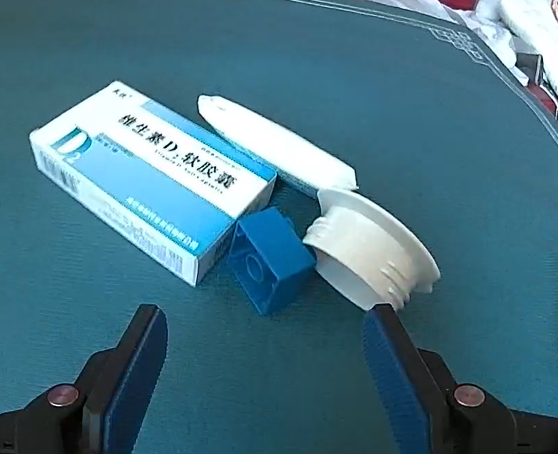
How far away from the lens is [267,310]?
0.174 m

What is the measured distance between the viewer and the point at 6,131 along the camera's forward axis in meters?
0.207

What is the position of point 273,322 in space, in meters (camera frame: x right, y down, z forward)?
(-0.002, 0.041, 0.177)

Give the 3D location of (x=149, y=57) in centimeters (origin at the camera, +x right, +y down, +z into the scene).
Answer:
(-9.6, -12.5, 28.6)

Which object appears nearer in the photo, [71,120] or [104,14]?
[71,120]

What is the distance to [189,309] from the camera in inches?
6.75

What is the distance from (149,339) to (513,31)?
1.616m

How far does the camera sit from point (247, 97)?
0.278 metres

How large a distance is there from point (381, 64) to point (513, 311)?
254 millimetres

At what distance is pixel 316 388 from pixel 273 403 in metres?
0.019

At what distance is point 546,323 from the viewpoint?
0.207m

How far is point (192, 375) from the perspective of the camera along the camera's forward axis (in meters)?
0.154

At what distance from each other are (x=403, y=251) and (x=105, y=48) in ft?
0.867

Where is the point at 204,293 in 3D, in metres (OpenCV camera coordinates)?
(-0.032, 0.029, 0.178)

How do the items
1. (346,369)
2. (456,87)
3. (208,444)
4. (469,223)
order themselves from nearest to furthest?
(208,444), (346,369), (469,223), (456,87)

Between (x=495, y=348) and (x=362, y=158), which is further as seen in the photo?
(x=362, y=158)

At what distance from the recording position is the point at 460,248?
230 mm

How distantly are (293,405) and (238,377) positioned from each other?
0.024 meters

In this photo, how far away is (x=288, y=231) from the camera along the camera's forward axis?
172 millimetres

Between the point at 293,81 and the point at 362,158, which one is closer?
the point at 362,158

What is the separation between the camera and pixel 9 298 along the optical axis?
151mm

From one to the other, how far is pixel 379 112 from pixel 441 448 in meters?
0.271

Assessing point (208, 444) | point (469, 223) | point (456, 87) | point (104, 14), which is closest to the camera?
point (208, 444)
